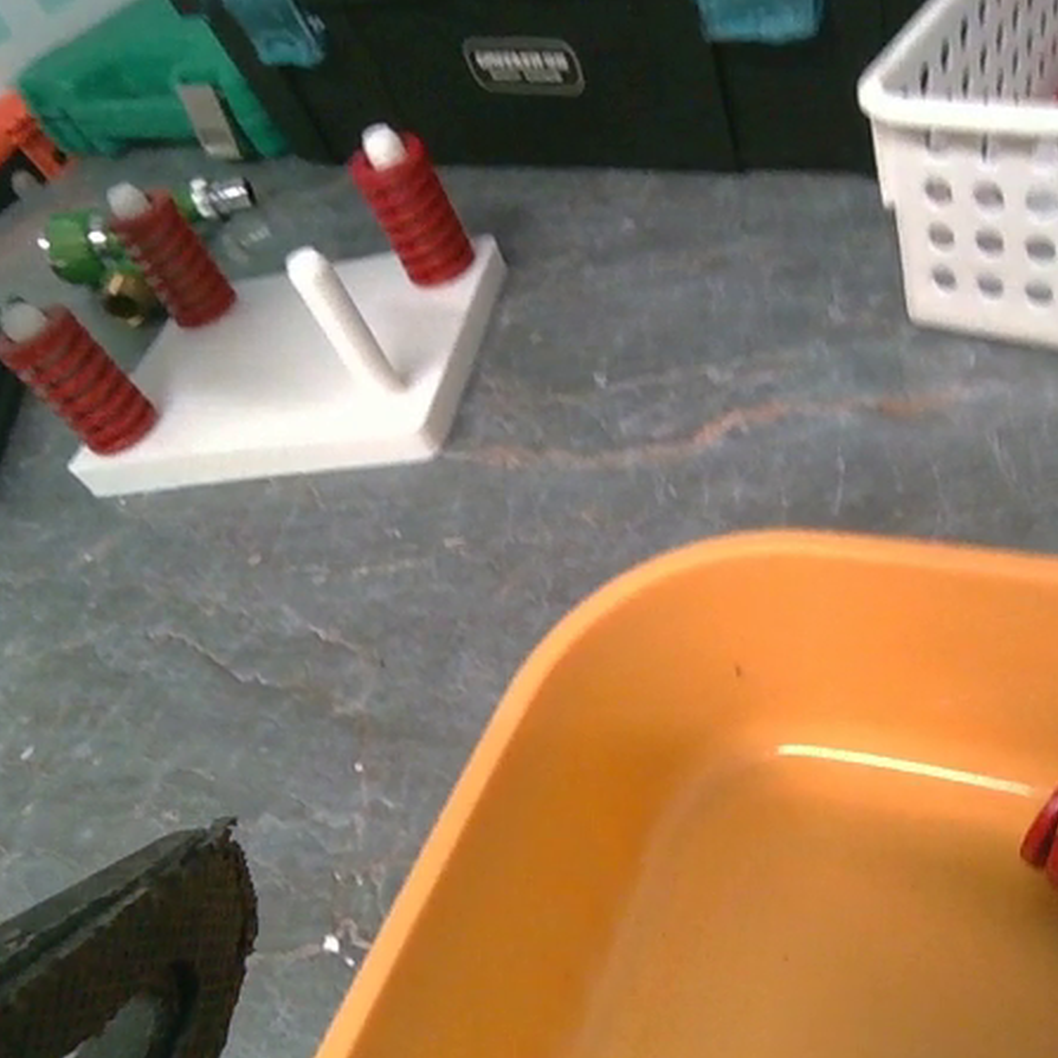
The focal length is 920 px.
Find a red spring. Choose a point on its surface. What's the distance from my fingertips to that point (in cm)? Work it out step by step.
Where the fingertips would meet: at (658, 867), depth: about 9.6 cm
Red spring: at (69, 370), depth: about 32.8 cm
Ahead = object depth - fingertip depth = 32.8 - 9.6 = 23.2 cm
Right of the fingertips: about -21.0 cm
Down from the fingertips: about -9.8 cm
Straight-line distance = sqrt(ahead^2 + right^2 + down^2) = sqrt(23.2^2 + (-21.0)^2 + (-9.8)^2) = 32.8 cm
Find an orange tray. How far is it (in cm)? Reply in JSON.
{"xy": [720, 884], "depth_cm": 20.3}
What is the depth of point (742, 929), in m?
0.20
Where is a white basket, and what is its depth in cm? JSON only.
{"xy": [1004, 252], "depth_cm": 26.0}
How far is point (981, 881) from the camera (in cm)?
19.0
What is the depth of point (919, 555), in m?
0.17
